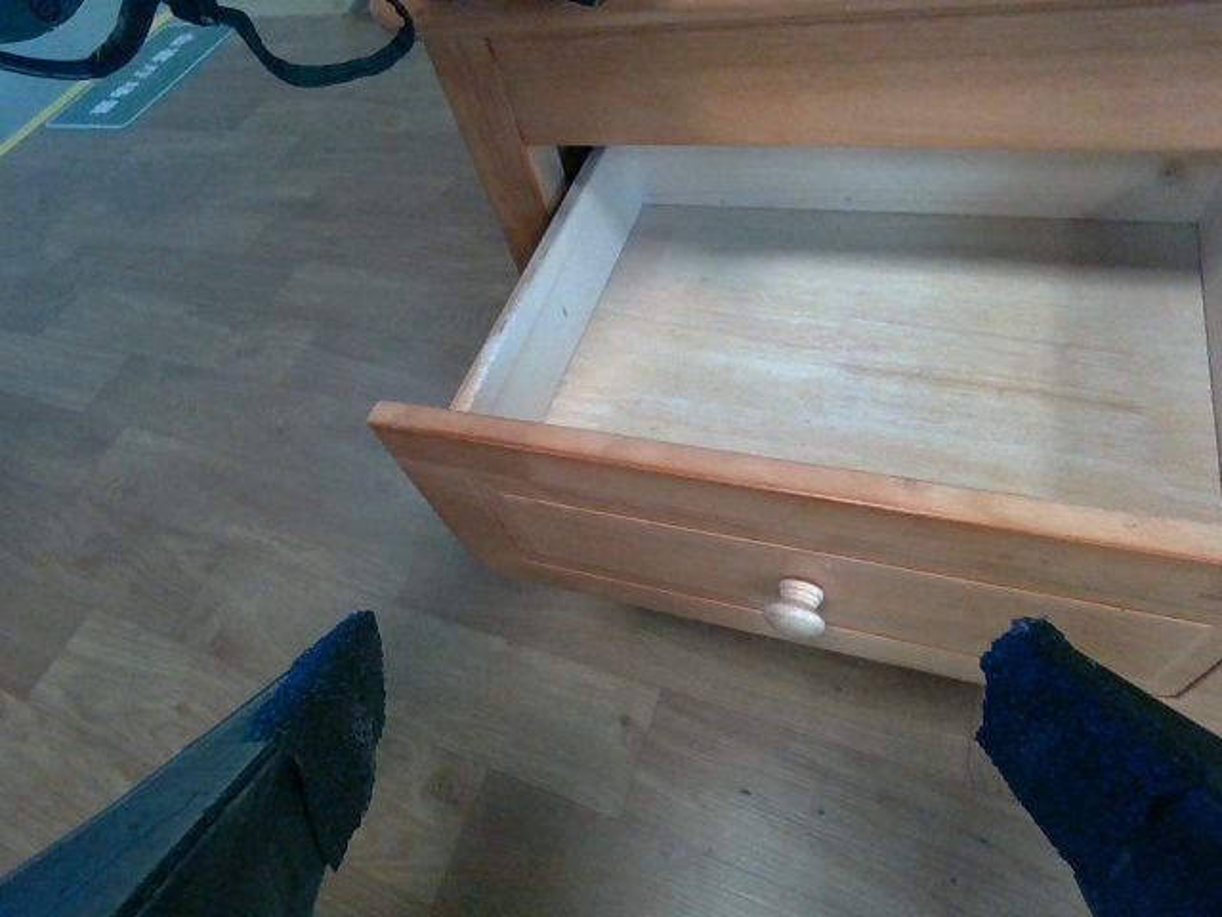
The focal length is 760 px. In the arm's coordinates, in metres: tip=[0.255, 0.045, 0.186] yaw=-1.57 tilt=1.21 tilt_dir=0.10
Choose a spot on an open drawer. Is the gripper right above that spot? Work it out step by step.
Open drawer: at (802, 501)
Going straight down, the gripper lands: below the image
Gap right in the image ≈ 0.028 m
Gap up in the image ≈ 0.112 m
Image right, in the arm's axes = (cos(yaw), sin(yaw)) = (cos(-1.57), sin(-1.57)) = (0.001, -1.000)
Image up, in the arm's axes = (-sin(yaw), cos(yaw)) = (1.000, 0.001)
Move = gap right × image right + gap up × image up = 0.028 × (0.001, -1.000) + 0.112 × (1.000, 0.001) = (0.112, -0.028) m
New position = tip + move = (0.255, 0.045) + (0.112, -0.028) = (0.367, 0.017) m
Distance to move = √(0.112² + (-0.028)²) = 0.115 m
Lined up (within 0.02 m)? 0.115 ≥ 0.02, so no
